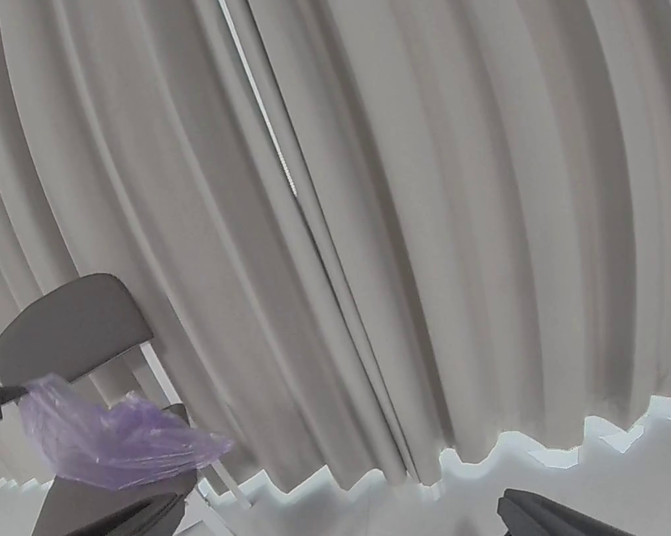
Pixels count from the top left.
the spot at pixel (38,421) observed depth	39.1 cm.
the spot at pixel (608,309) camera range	60.9 cm.
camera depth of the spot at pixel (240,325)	81.3 cm.
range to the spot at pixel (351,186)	62.0 cm.
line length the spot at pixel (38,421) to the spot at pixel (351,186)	65.5 cm.
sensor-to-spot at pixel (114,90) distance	67.0 cm.
